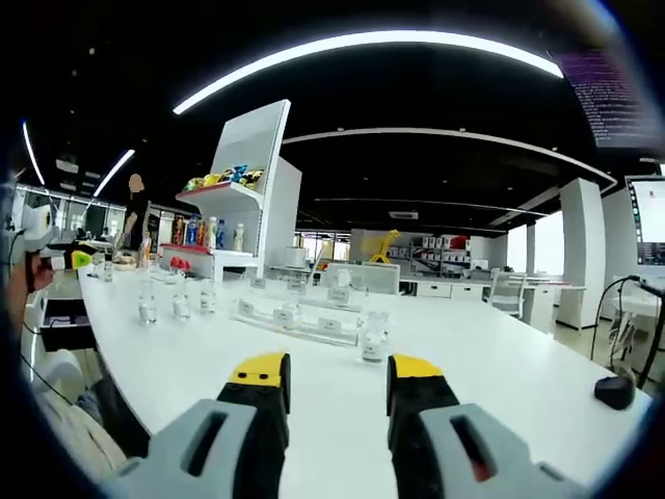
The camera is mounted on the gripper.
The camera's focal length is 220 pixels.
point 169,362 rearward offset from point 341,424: 38 mm.
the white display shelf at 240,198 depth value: 1193 mm.
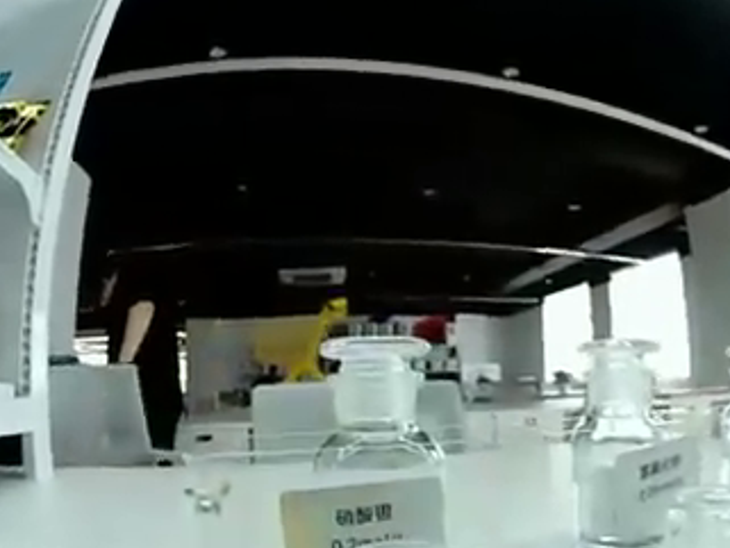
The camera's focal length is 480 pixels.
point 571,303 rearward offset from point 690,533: 5183 mm.
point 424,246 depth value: 5280 mm.
